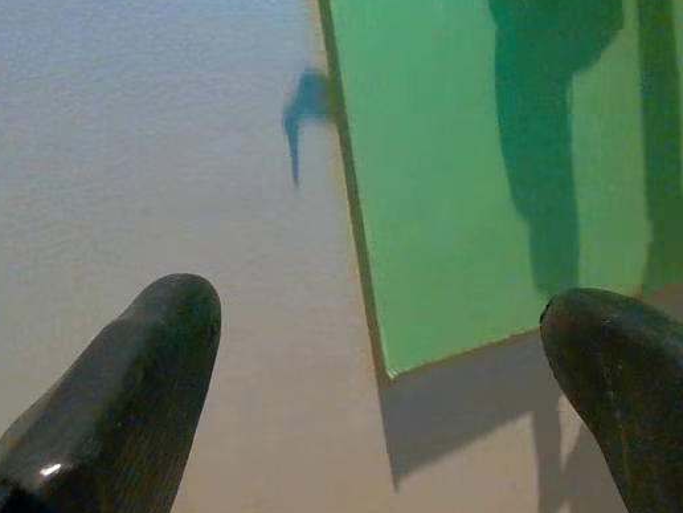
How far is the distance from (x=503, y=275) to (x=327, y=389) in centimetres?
12.5

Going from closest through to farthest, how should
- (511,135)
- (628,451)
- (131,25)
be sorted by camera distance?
(628,451), (131,25), (511,135)

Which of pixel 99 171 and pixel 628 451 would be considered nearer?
pixel 628 451

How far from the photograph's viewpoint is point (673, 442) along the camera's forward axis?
68mm

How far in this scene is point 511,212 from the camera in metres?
0.304

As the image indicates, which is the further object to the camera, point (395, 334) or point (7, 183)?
point (395, 334)

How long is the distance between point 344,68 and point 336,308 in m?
0.127

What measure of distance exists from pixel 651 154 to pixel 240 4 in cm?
24.9

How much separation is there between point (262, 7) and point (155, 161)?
84 millimetres

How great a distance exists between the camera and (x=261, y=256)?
0.916 feet

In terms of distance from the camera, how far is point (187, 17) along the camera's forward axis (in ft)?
0.756

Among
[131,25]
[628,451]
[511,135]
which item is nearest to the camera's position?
[628,451]

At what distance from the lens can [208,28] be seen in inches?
9.22

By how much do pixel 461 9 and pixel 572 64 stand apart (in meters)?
0.072

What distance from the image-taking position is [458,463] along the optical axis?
0.382 meters

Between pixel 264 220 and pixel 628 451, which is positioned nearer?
pixel 628 451

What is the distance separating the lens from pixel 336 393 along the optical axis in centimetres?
32.7

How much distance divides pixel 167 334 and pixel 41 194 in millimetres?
201

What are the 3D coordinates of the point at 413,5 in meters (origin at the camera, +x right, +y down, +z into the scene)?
(0.034, -0.118, 0.254)

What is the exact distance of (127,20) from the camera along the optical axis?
0.224m

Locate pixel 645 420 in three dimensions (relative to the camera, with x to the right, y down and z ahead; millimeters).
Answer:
(42, 23, 73)

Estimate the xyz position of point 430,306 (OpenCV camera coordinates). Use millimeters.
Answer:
(52, 30, 315)

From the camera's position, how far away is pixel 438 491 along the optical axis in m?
0.391
